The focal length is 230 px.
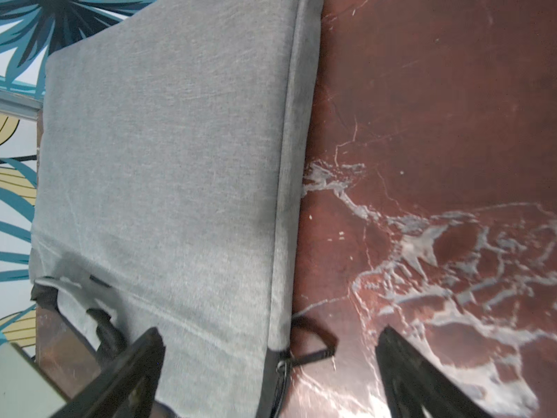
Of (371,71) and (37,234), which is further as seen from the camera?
(37,234)

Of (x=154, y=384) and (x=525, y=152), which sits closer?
(x=154, y=384)

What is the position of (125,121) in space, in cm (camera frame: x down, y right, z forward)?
(-7.3, -13.7, 20.2)

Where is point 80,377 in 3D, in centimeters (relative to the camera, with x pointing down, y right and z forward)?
(21.2, -26.8, 30.7)

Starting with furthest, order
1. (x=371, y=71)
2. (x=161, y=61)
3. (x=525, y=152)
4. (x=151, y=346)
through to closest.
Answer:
(x=161, y=61) → (x=371, y=71) → (x=525, y=152) → (x=151, y=346)

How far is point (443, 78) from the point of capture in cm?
12.3

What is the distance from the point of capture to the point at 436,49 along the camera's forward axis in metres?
0.124

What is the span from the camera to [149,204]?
18.4 centimetres

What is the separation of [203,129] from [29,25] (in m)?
0.320

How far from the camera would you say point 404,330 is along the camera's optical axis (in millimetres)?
129

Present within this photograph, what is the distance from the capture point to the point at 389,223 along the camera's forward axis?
134 mm

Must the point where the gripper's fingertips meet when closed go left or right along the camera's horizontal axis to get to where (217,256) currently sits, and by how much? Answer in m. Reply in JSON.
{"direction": "left", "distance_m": 0.036}

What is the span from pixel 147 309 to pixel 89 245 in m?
0.105

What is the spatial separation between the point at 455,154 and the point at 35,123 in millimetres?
687

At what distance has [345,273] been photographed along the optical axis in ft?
0.473

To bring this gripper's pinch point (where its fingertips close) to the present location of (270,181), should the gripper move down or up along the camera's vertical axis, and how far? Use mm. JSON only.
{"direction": "up", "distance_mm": 65}

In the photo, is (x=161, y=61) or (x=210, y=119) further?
(x=161, y=61)

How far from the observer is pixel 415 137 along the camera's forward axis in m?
0.128

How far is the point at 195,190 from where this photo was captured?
0.524 feet

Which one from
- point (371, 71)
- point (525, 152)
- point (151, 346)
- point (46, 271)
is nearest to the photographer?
point (151, 346)

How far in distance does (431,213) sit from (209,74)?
0.155m

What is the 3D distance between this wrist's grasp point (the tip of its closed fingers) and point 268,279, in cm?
4.2

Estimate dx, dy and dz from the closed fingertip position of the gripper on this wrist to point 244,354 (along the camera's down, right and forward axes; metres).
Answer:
(0.034, -0.018, 0.049)

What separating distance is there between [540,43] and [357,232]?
11.1 centimetres

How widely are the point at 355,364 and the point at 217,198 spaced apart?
0.413 feet

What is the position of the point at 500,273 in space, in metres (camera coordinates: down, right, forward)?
(0.027, 0.101, 0.112)

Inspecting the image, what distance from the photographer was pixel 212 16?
155 mm
